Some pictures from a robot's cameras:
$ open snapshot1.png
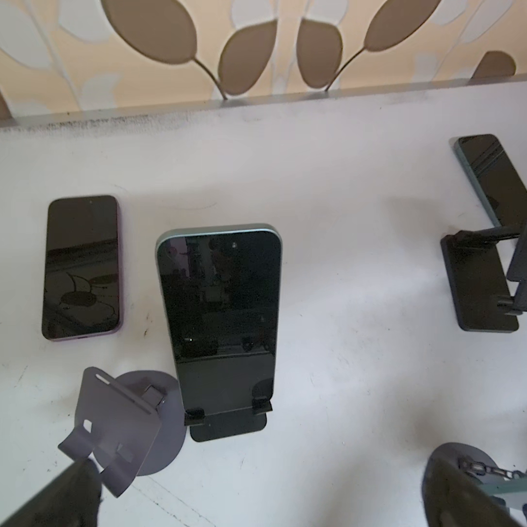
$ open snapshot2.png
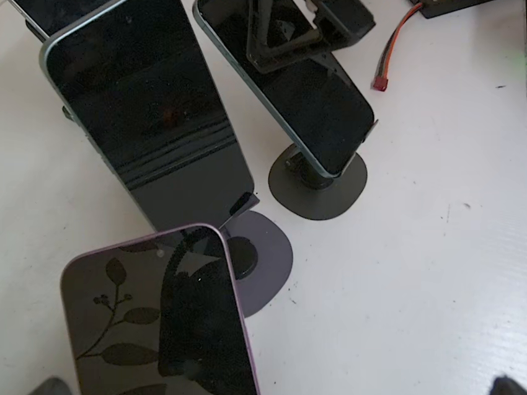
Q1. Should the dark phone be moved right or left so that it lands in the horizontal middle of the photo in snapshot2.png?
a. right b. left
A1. a

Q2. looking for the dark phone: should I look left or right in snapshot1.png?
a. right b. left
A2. b

